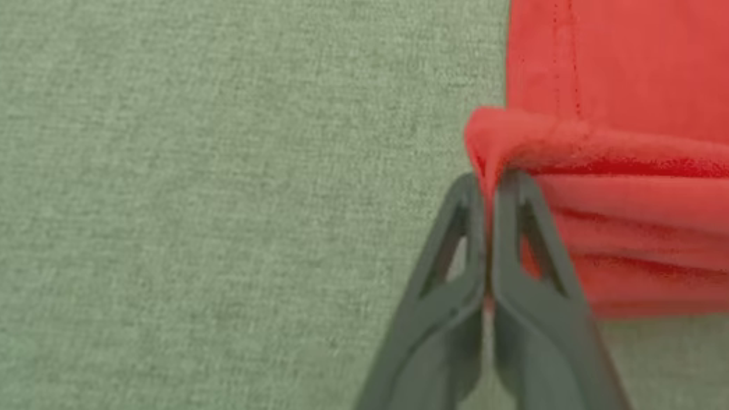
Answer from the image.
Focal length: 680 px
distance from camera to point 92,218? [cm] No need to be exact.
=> 16 centimeters
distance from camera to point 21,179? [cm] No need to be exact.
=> 17 centimeters
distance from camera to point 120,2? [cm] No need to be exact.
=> 20 centimeters
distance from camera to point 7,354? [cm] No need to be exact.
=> 15 centimeters
